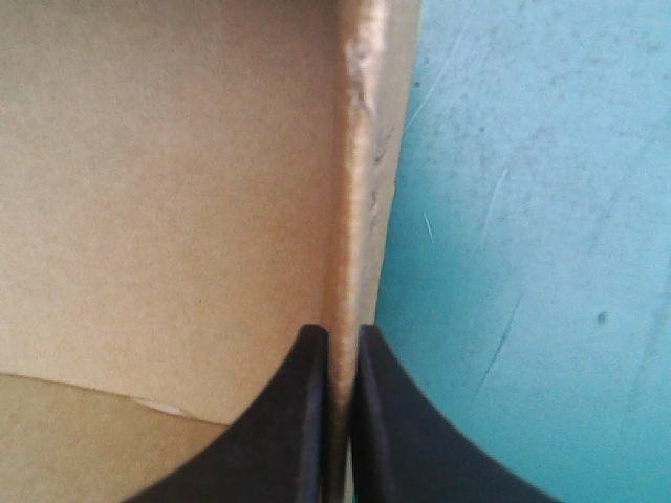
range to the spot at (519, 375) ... 0.212 metres
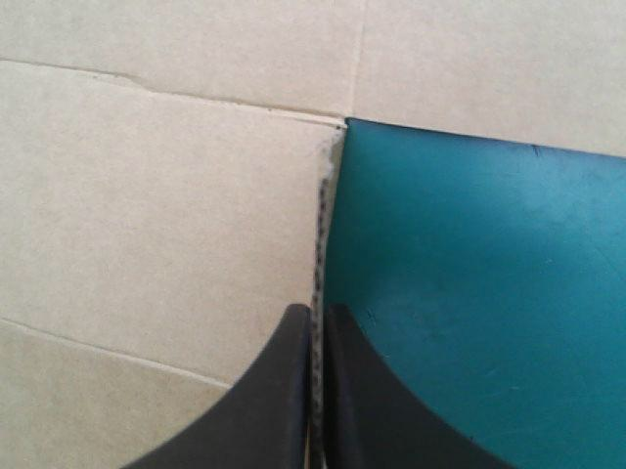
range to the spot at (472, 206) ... 0.157 metres
